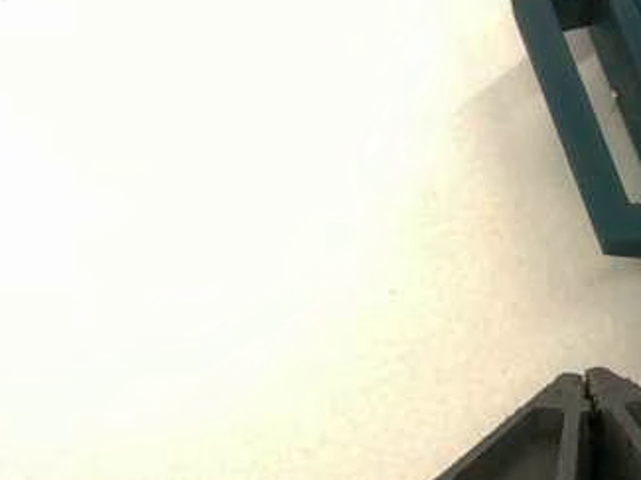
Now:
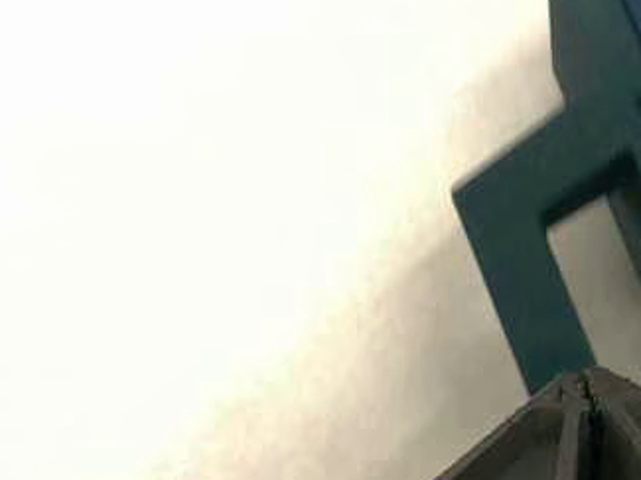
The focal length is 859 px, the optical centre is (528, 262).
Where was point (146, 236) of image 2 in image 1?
[325, 71]
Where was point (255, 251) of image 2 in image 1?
[388, 81]
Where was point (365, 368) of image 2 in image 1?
[450, 145]
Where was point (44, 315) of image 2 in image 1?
[262, 113]
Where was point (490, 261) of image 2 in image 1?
[526, 19]
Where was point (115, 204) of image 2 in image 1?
[308, 54]
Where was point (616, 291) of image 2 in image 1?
[599, 106]
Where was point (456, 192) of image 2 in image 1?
out of view
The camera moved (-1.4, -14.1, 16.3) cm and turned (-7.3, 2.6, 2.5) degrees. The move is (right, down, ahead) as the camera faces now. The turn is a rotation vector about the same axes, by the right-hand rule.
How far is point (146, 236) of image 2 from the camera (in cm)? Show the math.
In image 1: (325, 71)
Lens distortion: small
Corrected for the turn = (325, 71) rotated by (7.3, -2.6, -2.5) degrees = (264, -40)
Disparity in y = -40 - 236 = -276 px
Pixels from centre = -40 - 262 = -302 px
Depth = (focal length * move down - pixels from centre * move ahead) / disparity = (859 * (-14.1) - (-302) * 16.3) / (-276) = (-12111.9 - (-4922.6)) / (-276) = -7189.3 / (-276) = 26.0 cm
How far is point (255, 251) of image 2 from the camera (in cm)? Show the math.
In image 1: (388, 81)
Lens distortion: small
Corrected for the turn = (388, 81) rotated by (7.3, -2.6, -2.5) degrees = (331, -32)
Disparity in y = -32 - 251 = -283 px
Pixels from centre = -32 - 262 = -294 px
Depth = (focal length * move down - pixels from centre * move ahead) / disparity = (859 * (-14.1) - (-294) * 16.3) / (-283) = (-12111.9 - (-4792.2)) / (-283) = -7319.7 / (-283) = 25.9 cm
